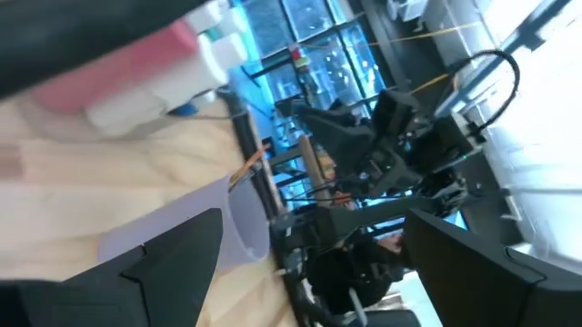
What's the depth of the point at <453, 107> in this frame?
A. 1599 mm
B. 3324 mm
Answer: B
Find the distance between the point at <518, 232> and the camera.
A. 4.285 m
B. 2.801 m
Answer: A
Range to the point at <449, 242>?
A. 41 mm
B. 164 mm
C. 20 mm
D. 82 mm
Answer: D
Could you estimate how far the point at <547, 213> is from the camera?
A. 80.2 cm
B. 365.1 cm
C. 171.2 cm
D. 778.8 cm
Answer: B
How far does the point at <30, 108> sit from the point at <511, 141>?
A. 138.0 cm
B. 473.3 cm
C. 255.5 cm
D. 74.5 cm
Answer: B
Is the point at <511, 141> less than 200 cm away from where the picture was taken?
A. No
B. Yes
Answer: A
